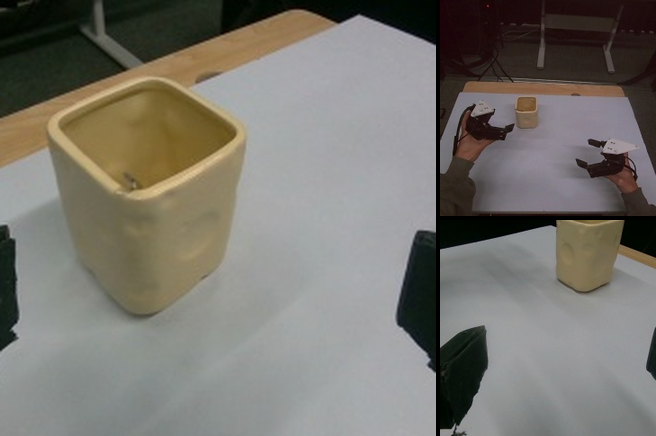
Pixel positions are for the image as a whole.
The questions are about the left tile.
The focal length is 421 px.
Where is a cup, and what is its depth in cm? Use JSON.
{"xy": [150, 194], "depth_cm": 18.1}
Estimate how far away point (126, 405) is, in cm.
22.9
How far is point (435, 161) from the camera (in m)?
0.370
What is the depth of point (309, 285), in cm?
28.3
